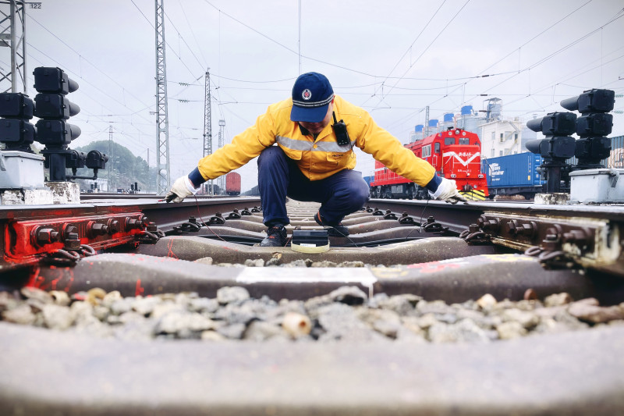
- Width of the navy blue cap at <311, 97> greater than 0.07 m? Reply YES or NO.
- YES
- How far does the dark blue trousers at <306, 190> lie from the point of view of this shot?
- approx. 2.43 m
